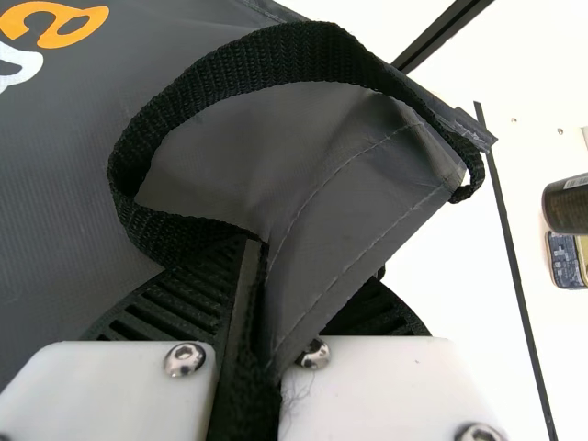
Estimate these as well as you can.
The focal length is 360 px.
* **point (540, 92) distance from lens:** 22.7 in
* **point (441, 333) distance from lens:** 16.9 in
* **point (178, 188) distance from lens:** 8.3 in
* **point (502, 344) distance from lens:** 18.4 in
* **point (542, 84) distance from lens:** 21.9 in
